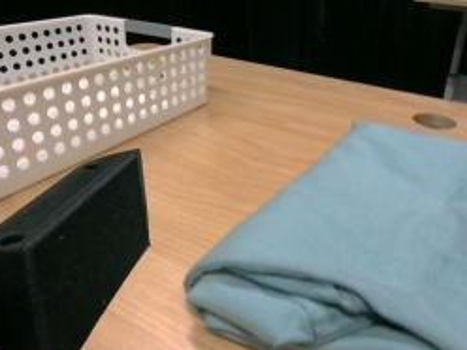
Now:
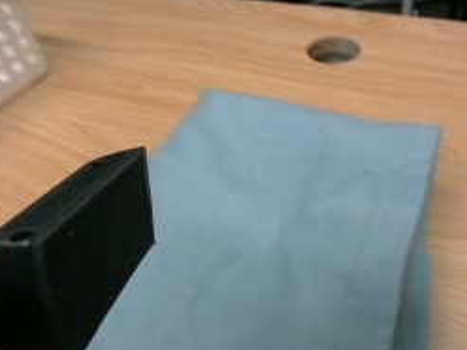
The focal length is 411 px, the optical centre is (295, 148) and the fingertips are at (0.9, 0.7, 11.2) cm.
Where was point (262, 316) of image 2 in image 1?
[453, 241]
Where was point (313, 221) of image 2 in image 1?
out of view
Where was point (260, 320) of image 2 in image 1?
[452, 244]
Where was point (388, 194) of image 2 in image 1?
out of view
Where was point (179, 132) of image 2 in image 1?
[348, 141]
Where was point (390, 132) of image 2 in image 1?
out of view
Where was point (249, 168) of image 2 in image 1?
[412, 164]
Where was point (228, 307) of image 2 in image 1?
[422, 237]
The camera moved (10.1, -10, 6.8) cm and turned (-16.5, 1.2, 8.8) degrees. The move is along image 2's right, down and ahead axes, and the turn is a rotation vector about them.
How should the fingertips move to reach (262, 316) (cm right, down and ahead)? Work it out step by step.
Same point in image 1: (453, 241)
Lens distortion: small
Corrected for the turn = (453, 241) rotated by (16.5, -1.2, -8.8) degrees = (444, 97)
Disparity in y = 97 − 316 = -219 px
Pixels from centre = 97 − 148 = -51 px
Depth = (focal length × move down − pixels from centre × move ahead) / disparity = (411 × (-10) − (-51) × 6.8) / (-219) = (-4110 − (-346.8)) / (-219) = -3763.2 / (-219) = 17.2 cm
Right of the camera = (x − centre x) × depth / focal length = (262 − 295) × 17.2 / 411 = -1.4 cm
Down from the camera = (y − centre y) × depth / focal length = (316 − 148) × 17.2 / 411 = 7.0 cm
Offset = (right, down, depth) − fingertips = (-1.4, 7.0, 17.2) − (0.9, 0.7, 11.2) = (-2.3, 6.3, 6.0) cm
Between the fingers? no
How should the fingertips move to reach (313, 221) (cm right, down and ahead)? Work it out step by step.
Same point in image 1: out of view, so can't triangulate
Depth by eye ≈ 19.8 cm
Right of the camera = (x − centre x) × depth / focal length = (313 − 295) × 19.8 / 411 = 0.9 cm
Down from the camera = (y − centre y) × depth / focal length = (221 − 148) × 19.8 / 411 = 3.5 cm
Offset = (right, down, depth) − fingertips = (0.9, 3.5, 19.8) − (0.9, 0.7, 11.2) = (0.0, 2.8, 8.6) cm
Between the fingers? no
